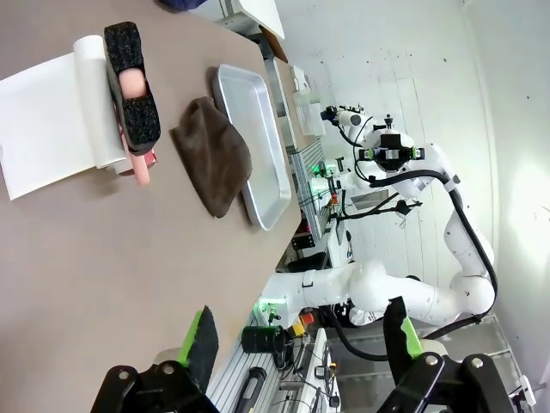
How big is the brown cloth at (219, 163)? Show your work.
Actual span ≈ 17.5 cm
Endpoints: (190, 105), (236, 196)
Span in the image = √((236 - 190)² + (196 - 105)²) = 102 px
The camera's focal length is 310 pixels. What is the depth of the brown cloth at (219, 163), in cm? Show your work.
Depth = focal length · actual span / span in the image = 310 · 17.5 / 102 = 53.2 cm
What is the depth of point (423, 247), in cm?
369.3
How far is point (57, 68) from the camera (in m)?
0.192
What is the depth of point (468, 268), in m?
0.706
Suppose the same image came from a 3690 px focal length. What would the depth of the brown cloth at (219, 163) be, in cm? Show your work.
Depth = focal length · actual span / span in the image = 3690 · 17.5 / 102 = 633.1 cm
